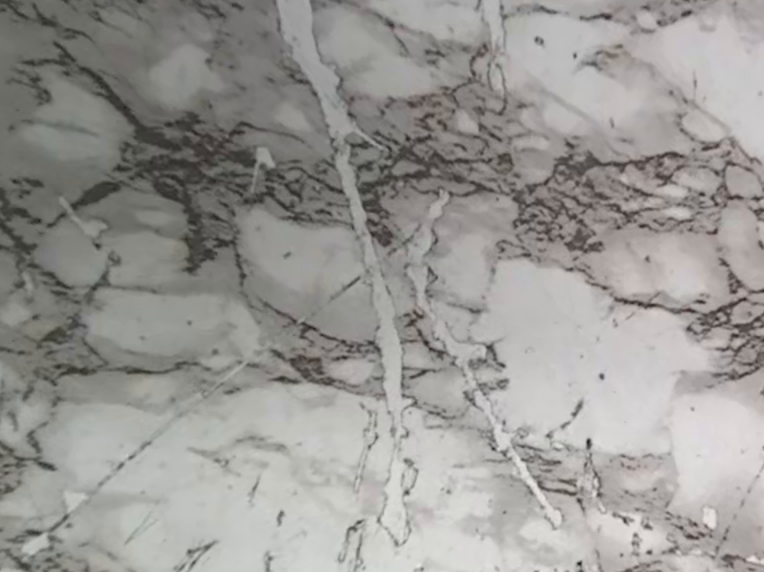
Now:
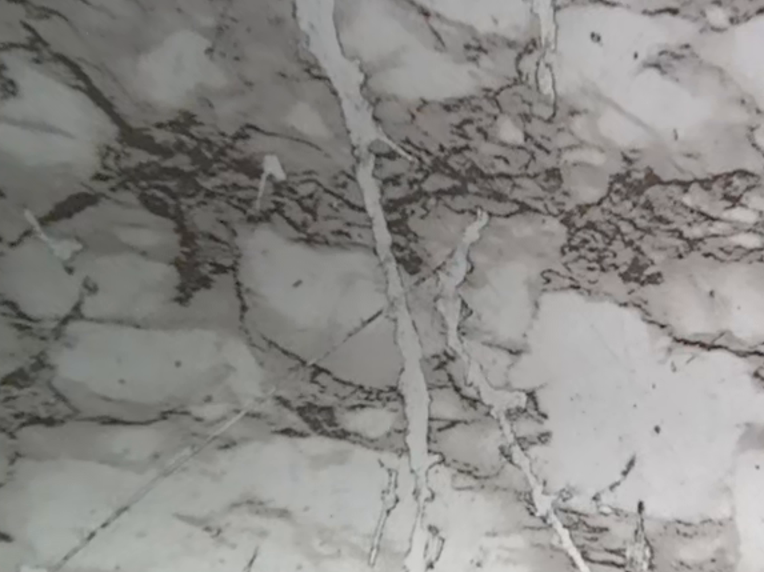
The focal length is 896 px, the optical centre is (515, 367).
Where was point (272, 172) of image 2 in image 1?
[264, 161]
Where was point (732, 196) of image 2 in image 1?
[664, 175]
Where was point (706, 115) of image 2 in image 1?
[638, 105]
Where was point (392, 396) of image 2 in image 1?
[370, 349]
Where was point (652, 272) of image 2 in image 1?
[594, 241]
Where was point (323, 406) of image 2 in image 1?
[311, 357]
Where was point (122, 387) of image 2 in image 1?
[142, 342]
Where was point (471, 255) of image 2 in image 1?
[435, 228]
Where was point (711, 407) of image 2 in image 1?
[649, 357]
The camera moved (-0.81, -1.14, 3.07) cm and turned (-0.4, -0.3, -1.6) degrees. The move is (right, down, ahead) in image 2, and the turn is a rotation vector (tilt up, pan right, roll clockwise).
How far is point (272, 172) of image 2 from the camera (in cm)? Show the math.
Same point in image 1: (264, 161)
Lens distortion: small, but non-square pixels can throw off triangulation
Depth ≈ 16.5 cm
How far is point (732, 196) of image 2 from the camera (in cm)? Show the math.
Same point in image 1: (664, 175)
Lens distortion: small, but non-square pixels can throw off triangulation
Depth ≈ 20.6 cm
